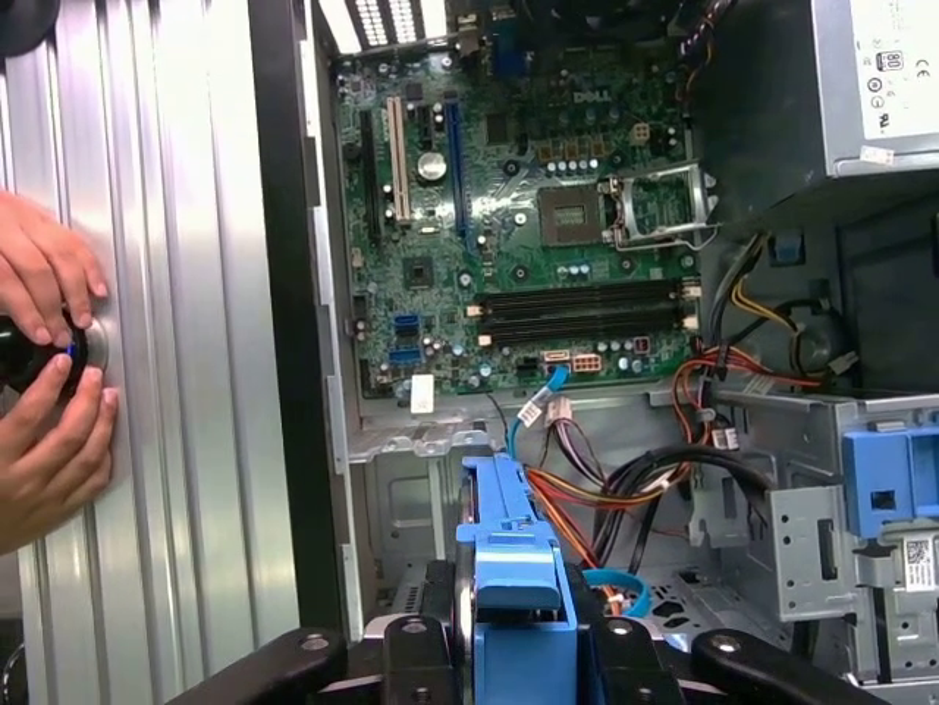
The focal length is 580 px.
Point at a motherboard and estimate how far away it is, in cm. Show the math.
Location: (493, 275)
Edge pixels: (508, 78), (530, 387)
Size in pixels = √((530 − 508)² + (387 − 78)²) = 310 px
True size ≈ 21.9 cm
Depth = focal length × true size / size in pixels = 580 × 21.9 / 310 = 41.0 cm
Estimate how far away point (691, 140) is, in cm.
40.8
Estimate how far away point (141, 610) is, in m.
0.429
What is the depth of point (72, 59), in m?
0.429
